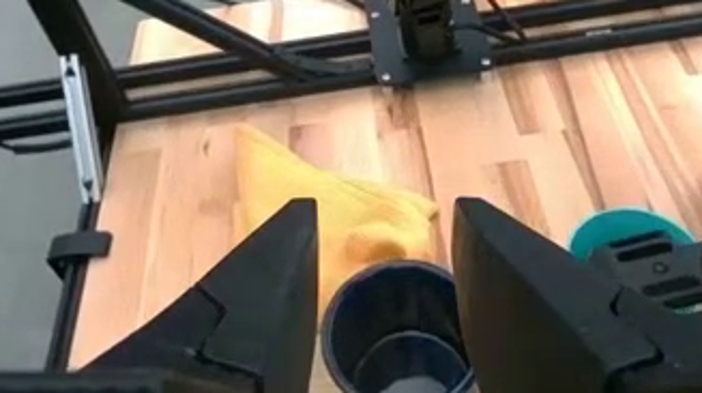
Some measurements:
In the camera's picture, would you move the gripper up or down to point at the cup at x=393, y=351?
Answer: Down.
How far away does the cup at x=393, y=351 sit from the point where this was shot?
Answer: 0.511 m.
